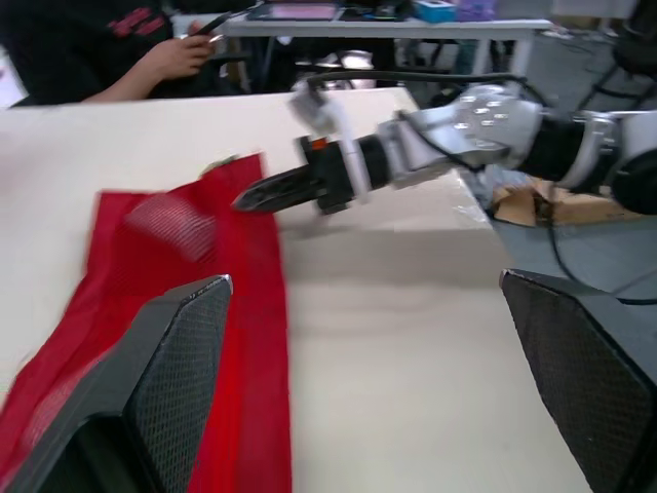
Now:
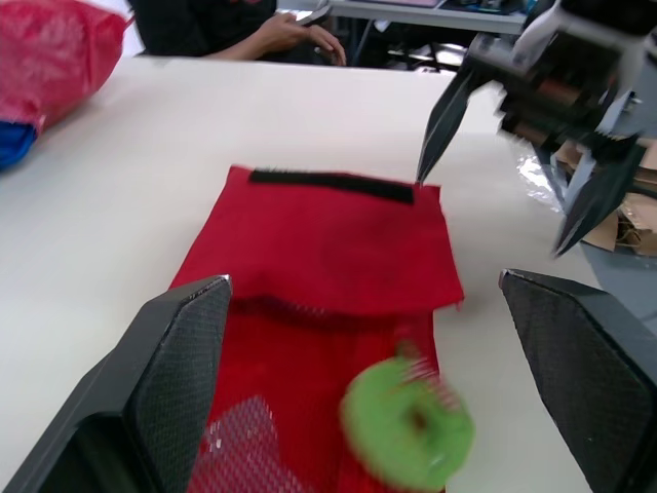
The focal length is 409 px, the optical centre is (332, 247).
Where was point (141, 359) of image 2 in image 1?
on the gripper
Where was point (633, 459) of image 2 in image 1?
on the gripper
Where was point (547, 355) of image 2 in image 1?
on the gripper
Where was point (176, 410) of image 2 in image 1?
on the gripper
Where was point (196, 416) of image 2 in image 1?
on the gripper
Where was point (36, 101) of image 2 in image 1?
out of view
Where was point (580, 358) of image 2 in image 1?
on the gripper
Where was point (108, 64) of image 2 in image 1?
out of view
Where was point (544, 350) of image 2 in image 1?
on the gripper
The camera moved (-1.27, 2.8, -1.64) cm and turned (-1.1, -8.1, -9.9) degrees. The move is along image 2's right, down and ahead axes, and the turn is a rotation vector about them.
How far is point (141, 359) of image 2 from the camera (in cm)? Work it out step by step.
In image 1: it moves with the camera, so can't triangulate
Depth by eye ~ 6.2 cm
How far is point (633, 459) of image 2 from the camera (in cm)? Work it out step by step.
In image 1: it moves with the camera, so can't triangulate
Depth by eye ~ 6.0 cm
